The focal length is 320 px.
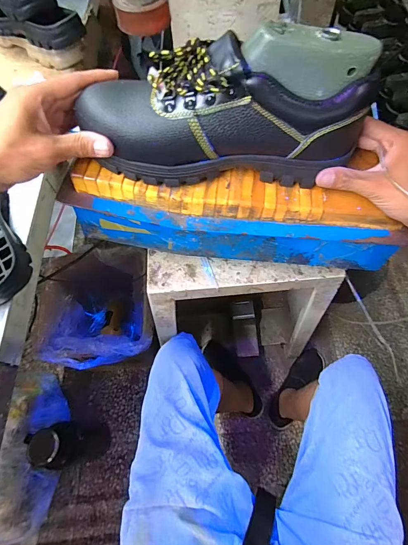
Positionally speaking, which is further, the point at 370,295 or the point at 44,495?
the point at 370,295

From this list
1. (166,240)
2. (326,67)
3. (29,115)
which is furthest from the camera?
(166,240)

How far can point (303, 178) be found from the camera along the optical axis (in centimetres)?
33.8

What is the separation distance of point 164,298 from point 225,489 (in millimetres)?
282

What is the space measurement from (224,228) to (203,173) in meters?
0.07

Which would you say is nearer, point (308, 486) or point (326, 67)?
point (326, 67)

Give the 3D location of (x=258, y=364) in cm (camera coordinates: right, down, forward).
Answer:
(17.8, 29.0, 106.6)

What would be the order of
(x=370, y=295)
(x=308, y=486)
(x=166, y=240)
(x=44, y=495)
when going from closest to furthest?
(x=166, y=240) < (x=308, y=486) < (x=44, y=495) < (x=370, y=295)

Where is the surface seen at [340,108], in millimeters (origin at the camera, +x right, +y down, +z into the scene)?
(122, -147, 270)

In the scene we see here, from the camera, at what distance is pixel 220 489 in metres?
0.48

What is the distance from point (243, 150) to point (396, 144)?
15.8 centimetres

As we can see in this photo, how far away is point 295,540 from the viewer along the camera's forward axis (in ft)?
1.53

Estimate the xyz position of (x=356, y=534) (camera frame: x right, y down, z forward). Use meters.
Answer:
(0.199, 0.335, 0.445)

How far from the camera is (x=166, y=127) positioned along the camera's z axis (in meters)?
0.29

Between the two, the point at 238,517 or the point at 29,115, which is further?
the point at 238,517

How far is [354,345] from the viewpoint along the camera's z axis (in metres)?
1.07

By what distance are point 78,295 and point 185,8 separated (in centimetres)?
83.2

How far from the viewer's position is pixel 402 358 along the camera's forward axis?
3.372ft

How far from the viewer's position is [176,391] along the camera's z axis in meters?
0.58

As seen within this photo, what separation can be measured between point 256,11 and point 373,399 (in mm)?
635

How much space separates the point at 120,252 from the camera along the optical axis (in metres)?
0.86

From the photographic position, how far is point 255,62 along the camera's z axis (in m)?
0.25

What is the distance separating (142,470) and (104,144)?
0.47m
